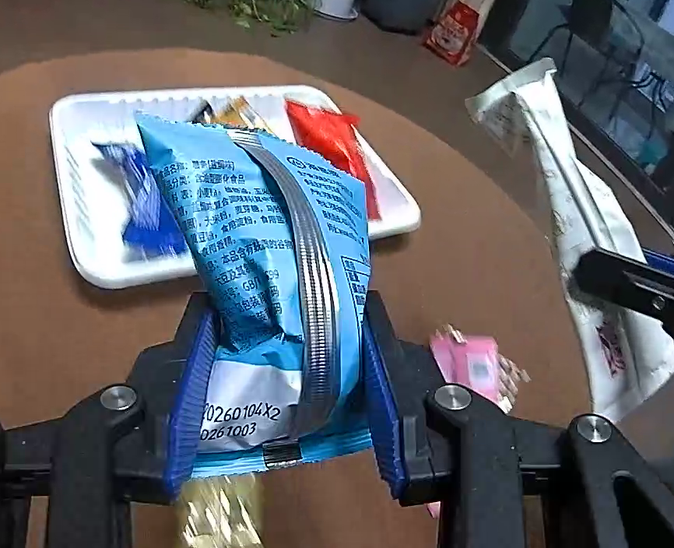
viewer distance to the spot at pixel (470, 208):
53.9 cm.
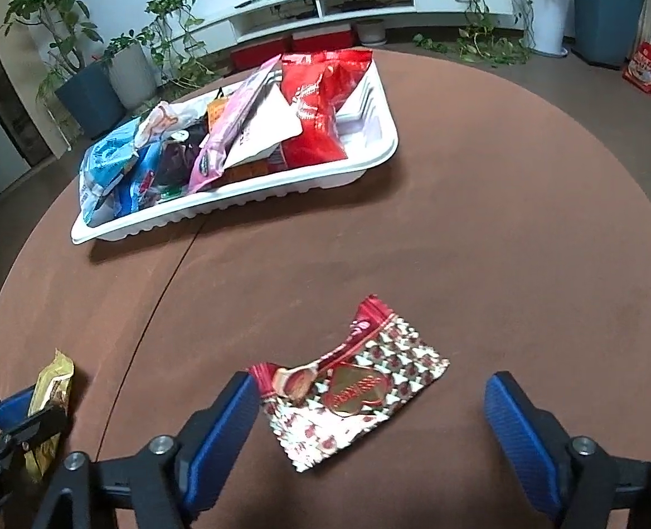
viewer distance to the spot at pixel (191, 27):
164.1 cm.
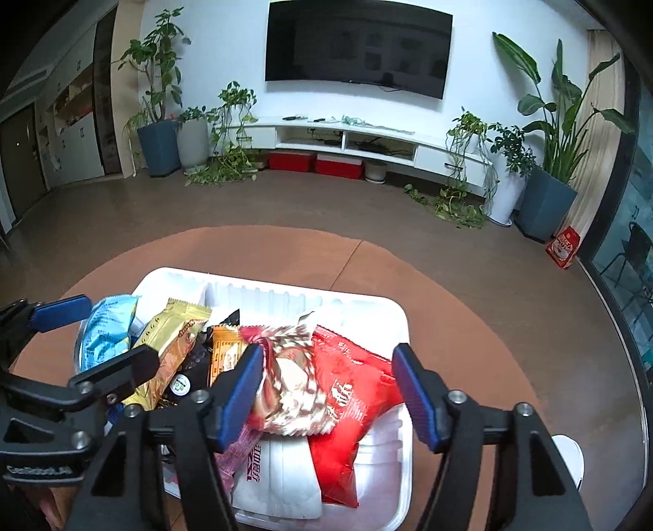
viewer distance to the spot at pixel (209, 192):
165.4 cm.
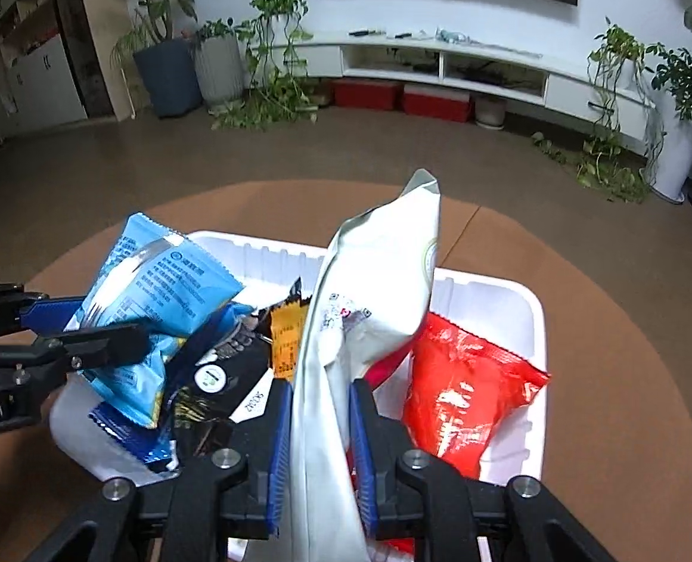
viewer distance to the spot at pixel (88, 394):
18.1 cm.
